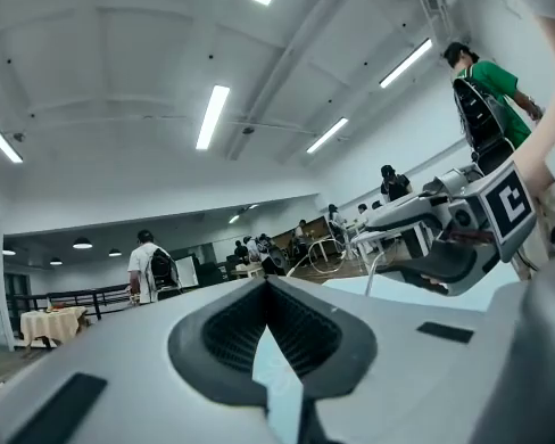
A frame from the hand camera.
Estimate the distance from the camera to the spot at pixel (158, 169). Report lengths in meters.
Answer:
~3.00 metres
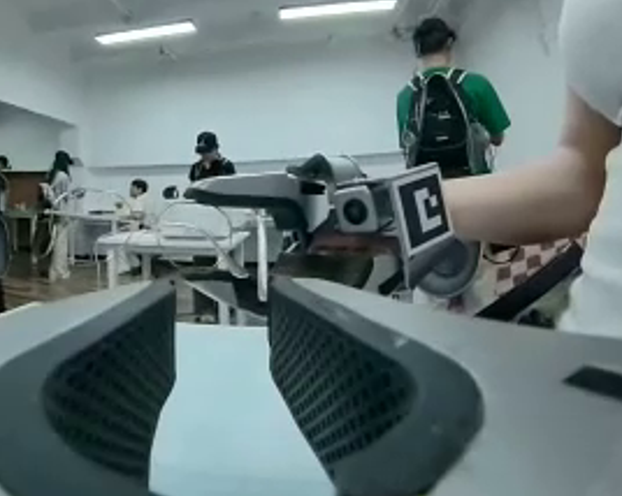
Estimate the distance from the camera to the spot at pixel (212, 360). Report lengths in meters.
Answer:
~0.63 metres
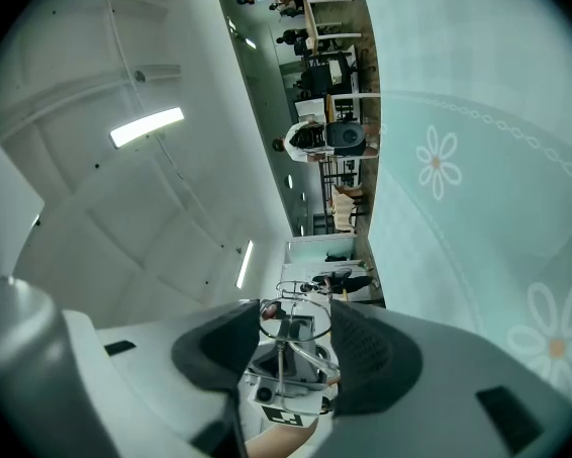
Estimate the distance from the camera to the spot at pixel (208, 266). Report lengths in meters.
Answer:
~3.43 metres
